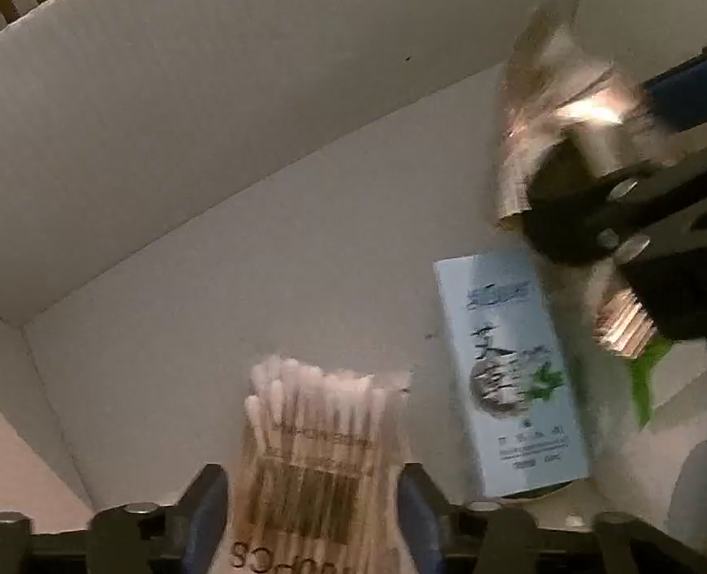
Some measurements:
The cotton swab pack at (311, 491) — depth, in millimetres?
The z-distance from the camera to the cotton swab pack at (311, 491) is 158mm.
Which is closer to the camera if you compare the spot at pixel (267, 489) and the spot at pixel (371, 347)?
In the comparison between the spot at pixel (267, 489) and the spot at pixel (371, 347), the closer to the camera is the spot at pixel (267, 489).
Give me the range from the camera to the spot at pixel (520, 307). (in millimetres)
The spot at pixel (520, 307) has a depth from the camera of 168mm.
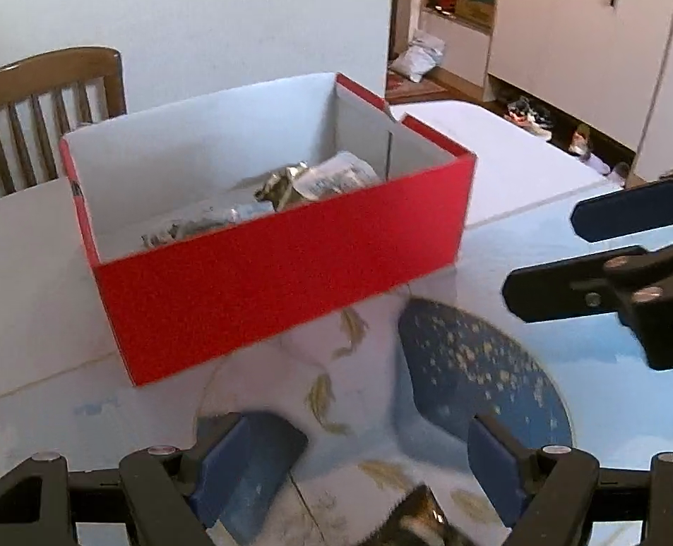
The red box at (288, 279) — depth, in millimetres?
The z-distance from the camera to the red box at (288, 279) is 353mm.
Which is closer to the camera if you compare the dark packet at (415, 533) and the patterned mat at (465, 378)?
In the comparison between the dark packet at (415, 533) and the patterned mat at (465, 378), the closer to the camera is the dark packet.
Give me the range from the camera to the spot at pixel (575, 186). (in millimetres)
The spot at pixel (575, 186) has a depth from the camera of 577mm.
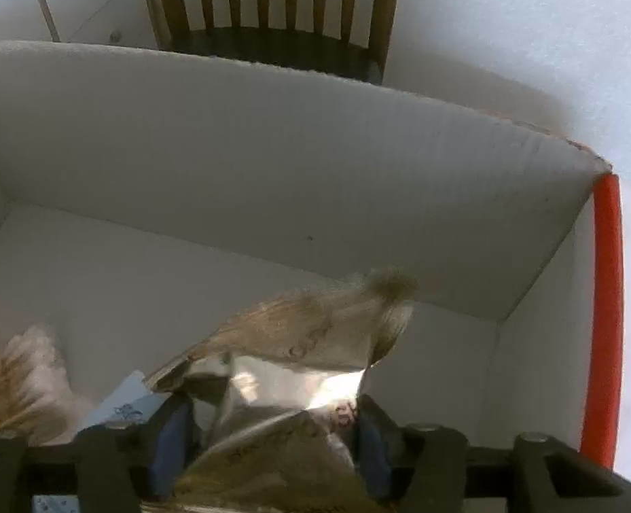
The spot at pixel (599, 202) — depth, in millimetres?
The z-distance from the camera to the spot at pixel (599, 202) is 136mm.
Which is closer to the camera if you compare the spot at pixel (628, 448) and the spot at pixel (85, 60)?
In the comparison between the spot at pixel (628, 448) and the spot at pixel (85, 60), the closer to the camera is the spot at pixel (85, 60).
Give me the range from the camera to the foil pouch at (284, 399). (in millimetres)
The foil pouch at (284, 399) has a depth from the camera of 125mm.
